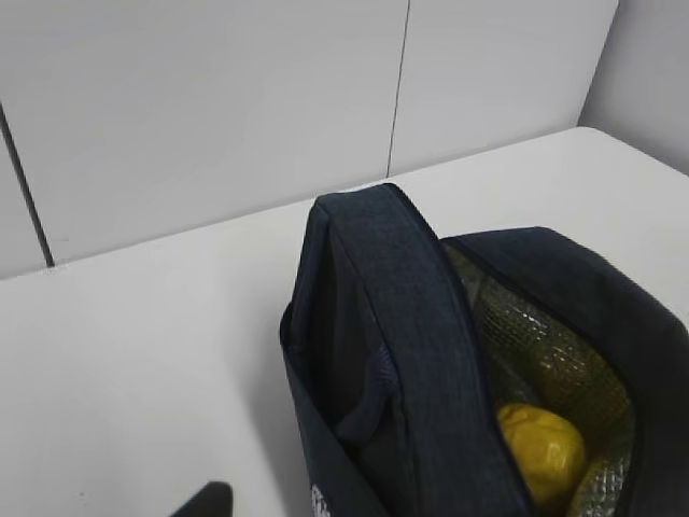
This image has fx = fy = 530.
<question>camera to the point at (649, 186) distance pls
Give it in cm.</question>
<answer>Close to 66.3 cm.</answer>
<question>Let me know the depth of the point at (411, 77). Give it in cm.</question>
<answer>About 60.4 cm from the camera.</answer>
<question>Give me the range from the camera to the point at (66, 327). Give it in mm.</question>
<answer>Around 434 mm.</answer>
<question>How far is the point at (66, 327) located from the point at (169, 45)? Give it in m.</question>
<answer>roughly 0.249 m</answer>
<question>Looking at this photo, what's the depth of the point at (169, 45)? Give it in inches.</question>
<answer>Close to 17.7 in.</answer>
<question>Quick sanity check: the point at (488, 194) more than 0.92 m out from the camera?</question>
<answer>no</answer>
